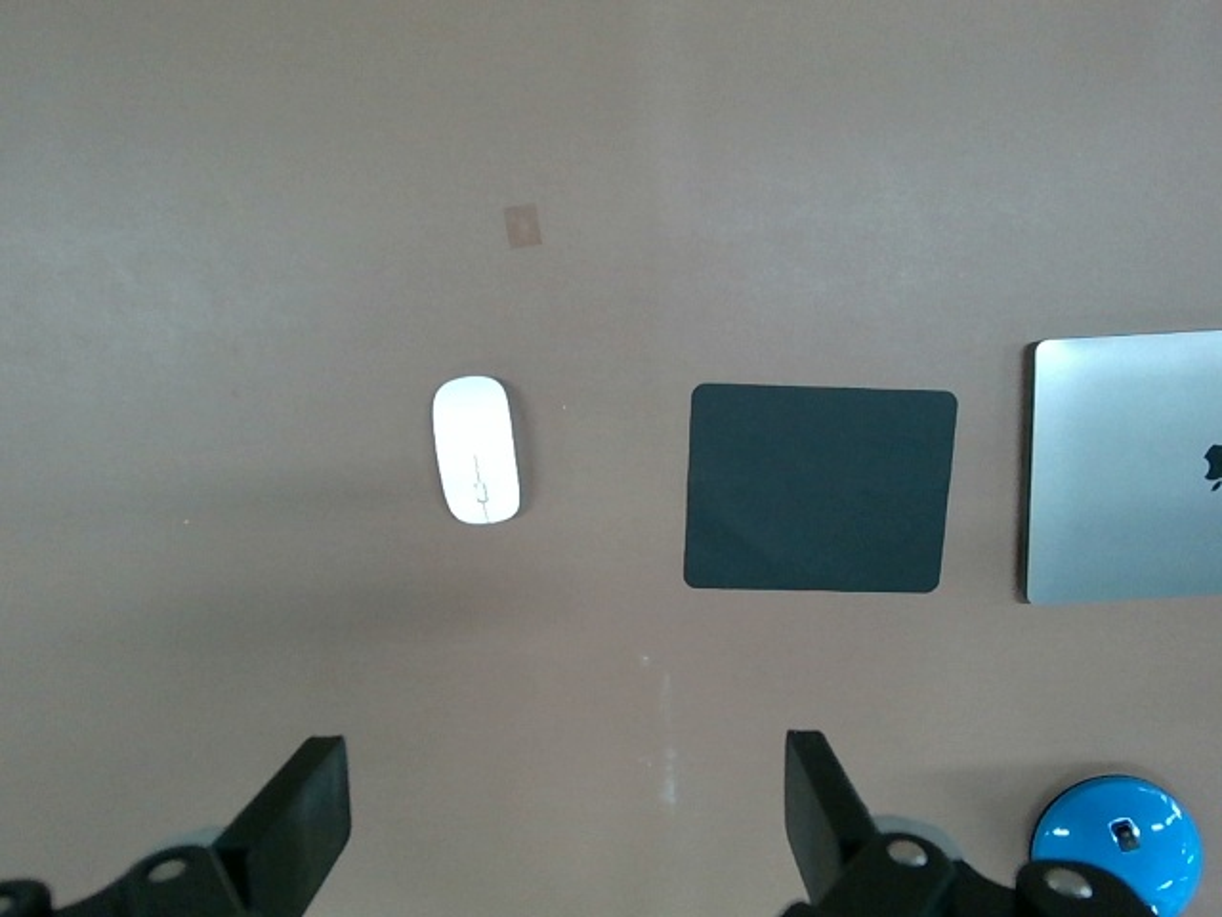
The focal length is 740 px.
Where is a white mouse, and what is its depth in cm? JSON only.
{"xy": [472, 428], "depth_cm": 55.6}
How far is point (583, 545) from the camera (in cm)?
58.7
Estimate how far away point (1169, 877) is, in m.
0.615
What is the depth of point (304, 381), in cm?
56.2
